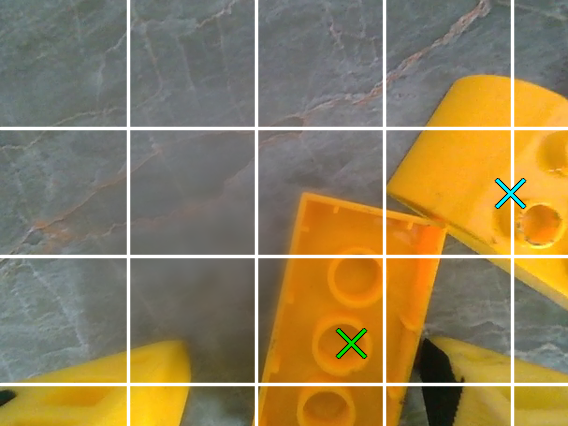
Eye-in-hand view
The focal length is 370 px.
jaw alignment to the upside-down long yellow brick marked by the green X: 12 millimeters to the right, then 11 millimeters up
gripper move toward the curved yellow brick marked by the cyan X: 41 millimeters to the right, then 46 millimeters up, then 2 millimeters back
